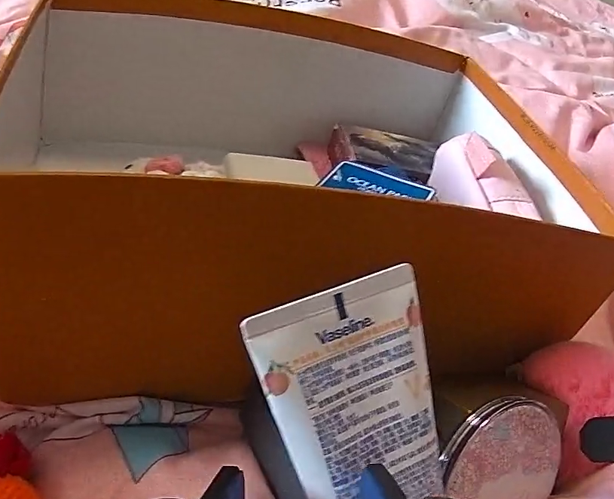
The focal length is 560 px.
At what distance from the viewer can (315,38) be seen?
363 mm

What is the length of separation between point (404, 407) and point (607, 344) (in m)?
0.234

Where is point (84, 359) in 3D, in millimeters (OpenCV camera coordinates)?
(-87, 41, 205)

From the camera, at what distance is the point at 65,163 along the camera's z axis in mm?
346

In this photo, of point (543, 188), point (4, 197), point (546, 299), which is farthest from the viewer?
point (543, 188)

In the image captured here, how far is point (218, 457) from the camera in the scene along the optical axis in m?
0.222

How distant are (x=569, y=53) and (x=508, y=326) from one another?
31.38 inches

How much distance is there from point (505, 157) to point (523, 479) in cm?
22.0

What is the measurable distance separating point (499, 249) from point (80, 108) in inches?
11.09

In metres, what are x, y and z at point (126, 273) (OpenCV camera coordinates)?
(-0.061, 0.007, 0.183)

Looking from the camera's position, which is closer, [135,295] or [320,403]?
[320,403]

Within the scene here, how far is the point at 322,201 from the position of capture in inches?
7.25

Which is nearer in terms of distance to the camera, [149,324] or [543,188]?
[149,324]

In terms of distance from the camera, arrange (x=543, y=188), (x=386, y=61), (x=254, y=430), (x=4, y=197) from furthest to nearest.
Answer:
(x=386, y=61) → (x=543, y=188) → (x=254, y=430) → (x=4, y=197)

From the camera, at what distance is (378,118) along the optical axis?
0.417 metres

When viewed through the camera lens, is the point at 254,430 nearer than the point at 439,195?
Yes

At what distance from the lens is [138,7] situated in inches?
12.49

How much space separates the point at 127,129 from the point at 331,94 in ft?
0.474

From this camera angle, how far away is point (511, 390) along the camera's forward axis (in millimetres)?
251

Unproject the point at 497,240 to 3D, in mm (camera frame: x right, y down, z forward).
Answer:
(76, -5, 218)

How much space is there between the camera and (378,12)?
0.718m

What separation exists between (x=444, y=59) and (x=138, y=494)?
0.352 m

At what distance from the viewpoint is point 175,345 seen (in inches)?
8.39
